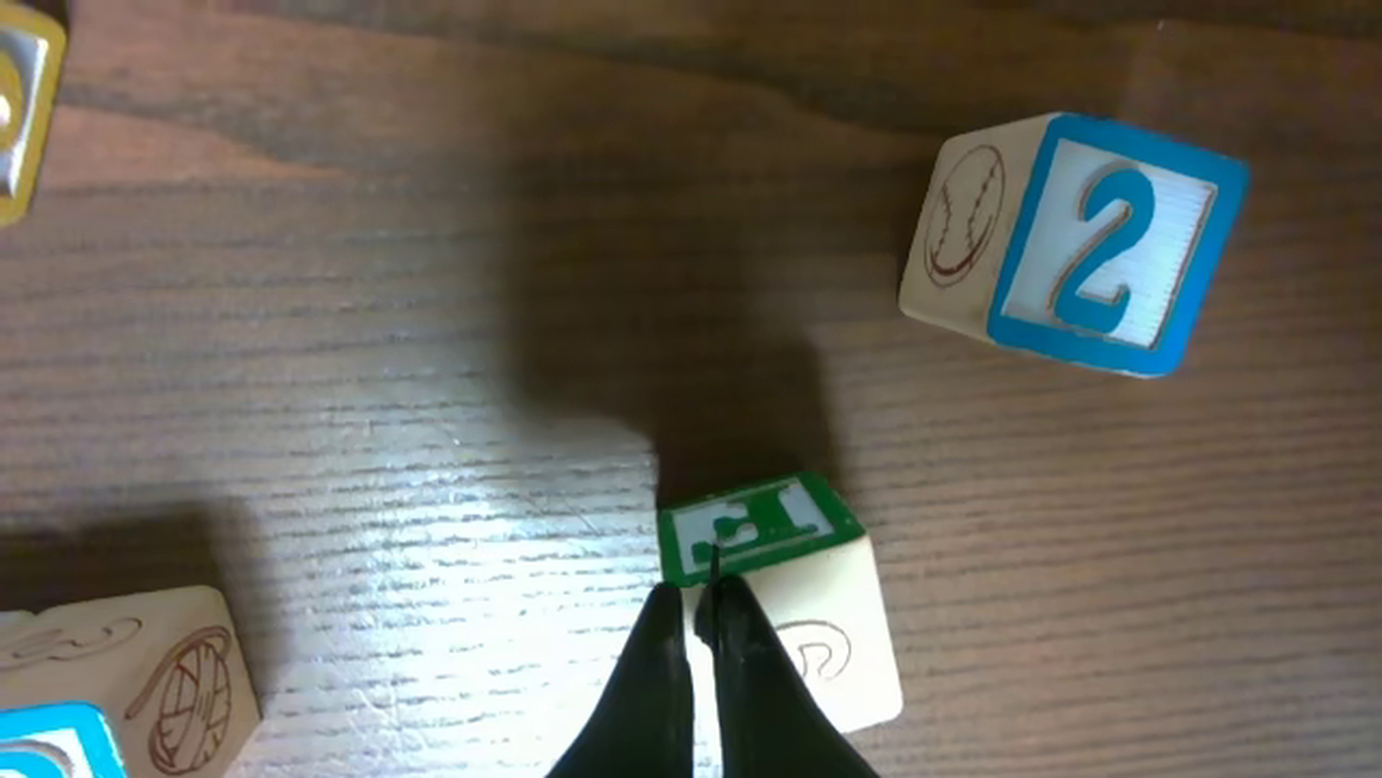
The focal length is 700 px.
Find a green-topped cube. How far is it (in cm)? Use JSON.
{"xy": [774, 519], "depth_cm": 11.1}
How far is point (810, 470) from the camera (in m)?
0.125
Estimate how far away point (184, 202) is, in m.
0.105
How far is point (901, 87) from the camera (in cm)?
11.2
